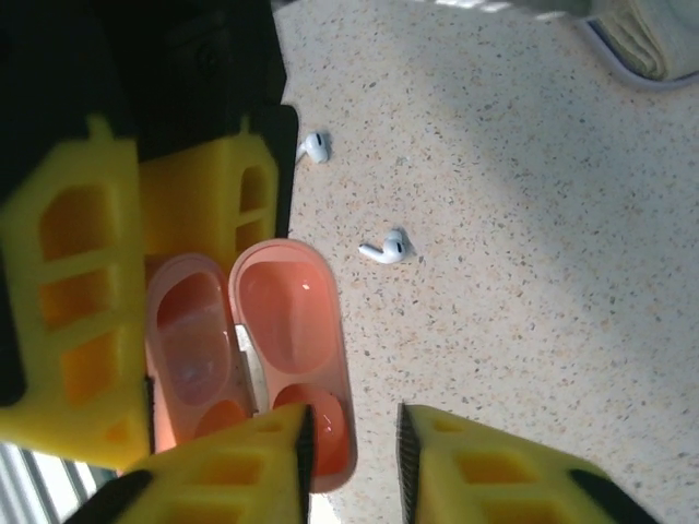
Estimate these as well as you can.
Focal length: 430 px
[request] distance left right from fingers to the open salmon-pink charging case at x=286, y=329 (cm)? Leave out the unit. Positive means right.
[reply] -1.4
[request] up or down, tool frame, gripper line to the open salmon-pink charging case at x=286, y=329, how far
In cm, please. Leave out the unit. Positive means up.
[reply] 2.4
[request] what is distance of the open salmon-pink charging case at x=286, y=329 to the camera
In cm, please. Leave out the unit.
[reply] 8.3
